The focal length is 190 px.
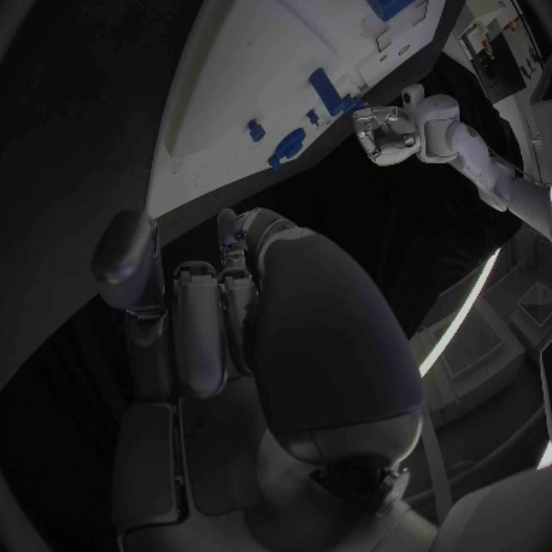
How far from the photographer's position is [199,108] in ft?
0.276

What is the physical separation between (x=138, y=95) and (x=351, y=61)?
0.219 metres

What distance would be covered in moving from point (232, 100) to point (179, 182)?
97mm

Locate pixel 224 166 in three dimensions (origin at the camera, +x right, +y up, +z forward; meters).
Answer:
(-0.062, 0.105, 0.211)

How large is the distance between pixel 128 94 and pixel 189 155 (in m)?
0.079

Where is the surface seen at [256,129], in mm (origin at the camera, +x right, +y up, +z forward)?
(-16, 95, 137)

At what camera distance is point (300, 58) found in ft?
0.323

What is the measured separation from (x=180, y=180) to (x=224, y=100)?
0.097m

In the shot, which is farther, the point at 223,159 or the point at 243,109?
the point at 223,159

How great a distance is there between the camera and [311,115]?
225mm

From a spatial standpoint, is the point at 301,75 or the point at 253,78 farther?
the point at 301,75

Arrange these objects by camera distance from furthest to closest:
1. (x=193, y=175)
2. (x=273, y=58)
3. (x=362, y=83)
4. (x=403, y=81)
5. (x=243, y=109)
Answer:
(x=403, y=81)
(x=362, y=83)
(x=193, y=175)
(x=243, y=109)
(x=273, y=58)

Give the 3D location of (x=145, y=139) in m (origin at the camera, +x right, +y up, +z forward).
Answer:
(-0.086, 0.070, 0.095)

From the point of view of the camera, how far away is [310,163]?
60.4cm

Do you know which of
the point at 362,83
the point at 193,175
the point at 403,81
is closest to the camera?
the point at 193,175

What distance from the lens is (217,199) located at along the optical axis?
1.020 ft

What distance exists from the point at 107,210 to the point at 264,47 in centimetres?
14.8

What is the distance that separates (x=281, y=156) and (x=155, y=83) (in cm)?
24.6

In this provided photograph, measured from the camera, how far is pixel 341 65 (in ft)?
0.505

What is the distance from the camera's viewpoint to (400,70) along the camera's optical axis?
0.256 meters

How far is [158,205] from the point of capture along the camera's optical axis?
0.553 feet

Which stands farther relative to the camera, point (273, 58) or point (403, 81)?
point (403, 81)

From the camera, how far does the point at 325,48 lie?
10.1 cm
